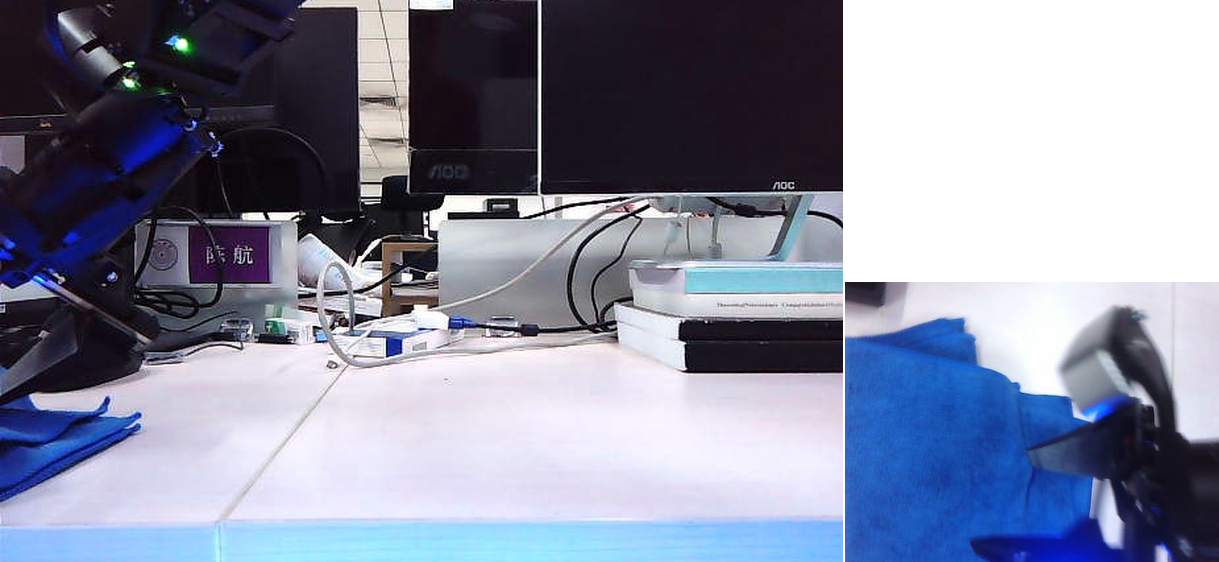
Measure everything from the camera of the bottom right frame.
> How far are the gripper fingertips from the rag located at <927, 466> (millimetres)? A rough figure will do. Use a full sentence.
The rag located at <927, 466> lies roughly 144 mm from the fingertips.
